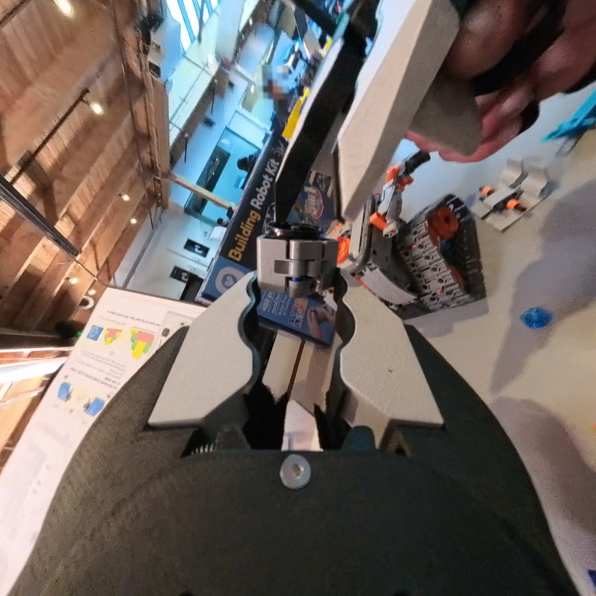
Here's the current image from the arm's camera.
What's the distance from my viewpoint to the tracked model at [429, 255] in cm? A rough figure will do.
22 cm
Which is nearer to us in this shot, the surface at [41, 327] or the surface at [581, 356]?
the surface at [581, 356]
how far between the surface at [327, 105] and the tracked model at [429, 255]
I need it in cm. A rough figure will do.
15 cm
Which sits in front relative to the camera, the surface at [327, 105] or the surface at [161, 119]?
the surface at [327, 105]
From the camera, how far is the surface at [4, 181] in cm? A rough figure will do.
245 cm
distance from camera to the surface at [83, 239] in cm? A rough figure will do.
474 cm
